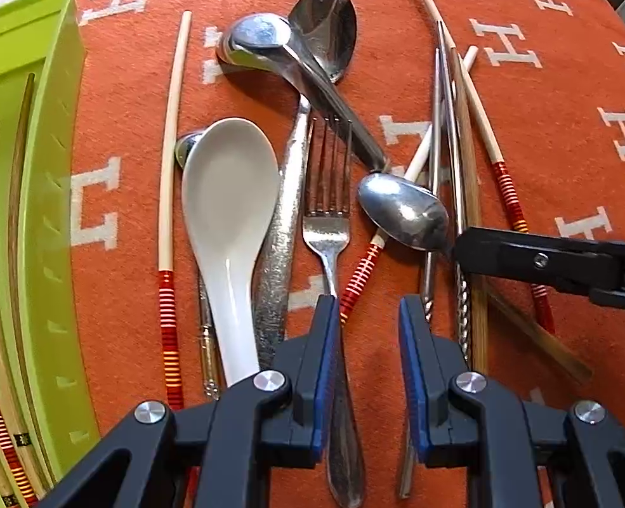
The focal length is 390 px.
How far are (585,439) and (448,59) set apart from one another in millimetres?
206

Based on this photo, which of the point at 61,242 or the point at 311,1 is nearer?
the point at 61,242

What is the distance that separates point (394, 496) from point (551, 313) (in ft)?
0.372

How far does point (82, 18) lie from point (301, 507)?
0.292 meters

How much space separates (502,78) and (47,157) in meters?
0.251

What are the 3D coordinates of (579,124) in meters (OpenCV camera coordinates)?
(0.175, -0.082, 0.203)

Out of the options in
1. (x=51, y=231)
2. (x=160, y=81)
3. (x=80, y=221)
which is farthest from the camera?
(x=160, y=81)

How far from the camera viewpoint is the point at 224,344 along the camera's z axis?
14.2cm

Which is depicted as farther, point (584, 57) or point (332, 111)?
point (584, 57)

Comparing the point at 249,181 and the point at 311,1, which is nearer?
the point at 249,181

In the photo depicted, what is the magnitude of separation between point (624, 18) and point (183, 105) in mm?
811

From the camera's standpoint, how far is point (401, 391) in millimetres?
152

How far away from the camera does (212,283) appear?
0.147 m

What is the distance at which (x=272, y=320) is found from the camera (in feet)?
0.502

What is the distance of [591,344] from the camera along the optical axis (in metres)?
0.163

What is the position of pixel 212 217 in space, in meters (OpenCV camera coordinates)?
(-0.039, -0.013, 0.149)

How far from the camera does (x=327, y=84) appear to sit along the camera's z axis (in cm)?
16.4

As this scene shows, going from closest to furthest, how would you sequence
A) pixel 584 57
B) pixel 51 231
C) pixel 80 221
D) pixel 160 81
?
pixel 51 231 → pixel 80 221 → pixel 160 81 → pixel 584 57

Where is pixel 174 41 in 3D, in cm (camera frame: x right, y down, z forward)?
(-8.1, -11.5, 18.6)

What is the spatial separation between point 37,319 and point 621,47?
45.8 cm

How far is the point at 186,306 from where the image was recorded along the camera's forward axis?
0.153 metres

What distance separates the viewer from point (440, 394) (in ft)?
0.257

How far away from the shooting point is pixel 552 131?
197 millimetres
